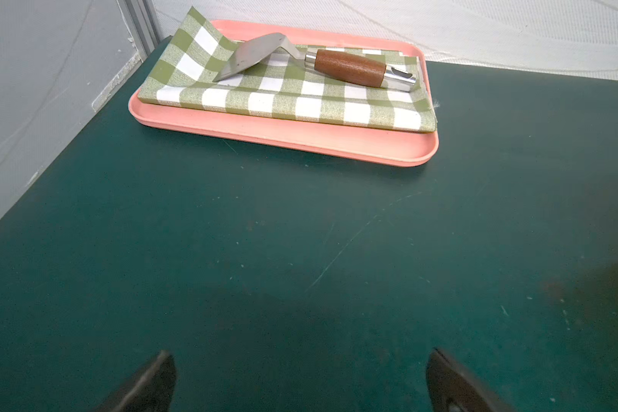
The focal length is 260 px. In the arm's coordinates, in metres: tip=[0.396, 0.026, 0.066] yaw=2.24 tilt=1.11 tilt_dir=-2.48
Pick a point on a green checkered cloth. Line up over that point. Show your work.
Green checkered cloth: at (294, 102)
Where the gripper would land: (298, 388)
Offset right in the picture: about -0.005 m
Offset up in the picture: about 0.212 m
Picture right, in the arm's axes = (cos(yaw), sin(yaw)) = (cos(2.24), sin(2.24)) = (-0.620, 0.784)
Picture up, in the arm's axes = (-sin(yaw), cos(yaw)) = (-0.784, -0.620)
Move = offset right * picture right + offset up * picture up = -0.005 * (-0.620, 0.784) + 0.212 * (-0.784, -0.620) = (-0.163, -0.135) m
Goal = tip + move = (0.396, 0.026) + (-0.163, -0.135) = (0.233, -0.109) m
Distance to move = sqrt((-0.163)^2 + (-0.135)^2) = 0.212 m
Lined up already (within 0.02 m)? 0.212 >= 0.02, so no
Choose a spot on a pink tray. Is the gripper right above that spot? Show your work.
Pink tray: at (294, 138)
Where the gripper would land: (298, 388)
Offset right in the picture: about -0.004 m
Offset up in the picture: about 0.183 m
Picture right, in the arm's axes = (cos(yaw), sin(yaw)) = (cos(2.24), sin(2.24)) = (-0.620, 0.784)
Picture up, in the arm's axes = (-sin(yaw), cos(yaw)) = (-0.784, -0.620)
Move = offset right * picture right + offset up * picture up = -0.004 * (-0.620, 0.784) + 0.183 * (-0.784, -0.620) = (-0.141, -0.117) m
Goal = tip + move = (0.396, 0.026) + (-0.141, -0.117) = (0.255, -0.091) m
Distance to move = sqrt((-0.141)^2 + (-0.117)^2) = 0.183 m
Lined up (within 0.02 m)? 0.183 >= 0.02, so no
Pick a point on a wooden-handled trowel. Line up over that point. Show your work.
Wooden-handled trowel: at (348, 67)
Where the gripper would land: (298, 388)
Offset right in the picture: about 0.054 m
Offset up in the picture: about 0.278 m
Picture right, in the arm's axes = (cos(yaw), sin(yaw)) = (cos(2.24), sin(2.24)) = (-0.620, 0.784)
Picture up, in the arm's axes = (-sin(yaw), cos(yaw)) = (-0.784, -0.620)
Move = offset right * picture right + offset up * picture up = 0.054 * (-0.620, 0.784) + 0.278 * (-0.784, -0.620) = (-0.251, -0.130) m
Goal = tip + move = (0.396, 0.026) + (-0.251, -0.130) = (0.145, -0.104) m
Distance to move = sqrt((-0.251)^2 + (-0.130)^2) = 0.283 m
Lined up already (within 0.02 m)? 0.283 >= 0.02, so no
